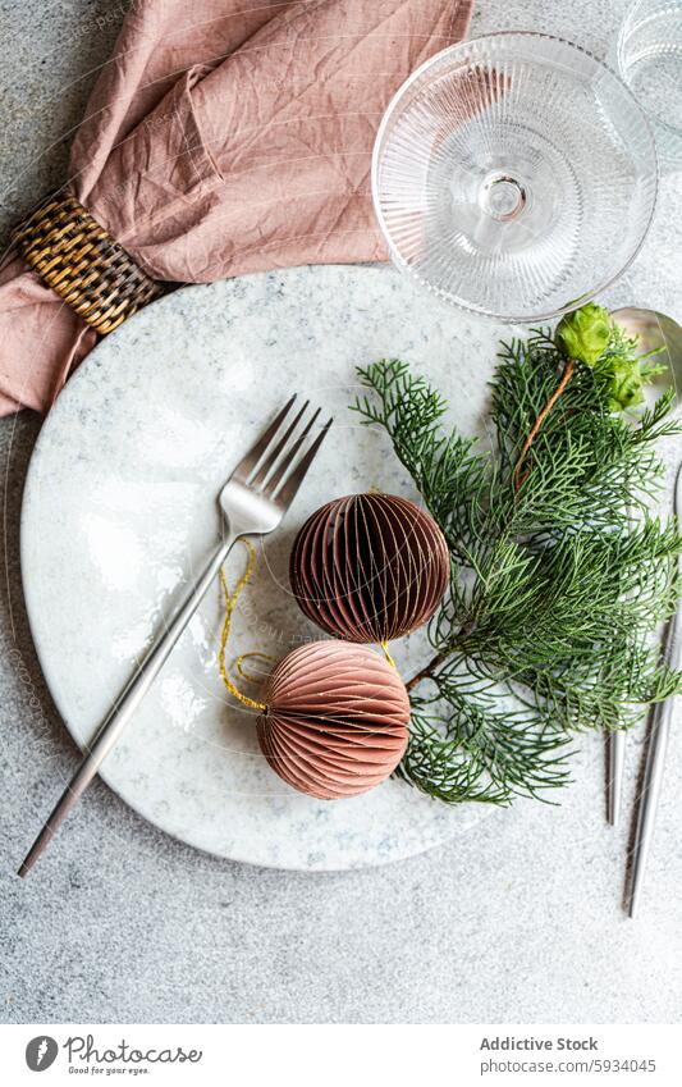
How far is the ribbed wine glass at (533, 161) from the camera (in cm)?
37.7
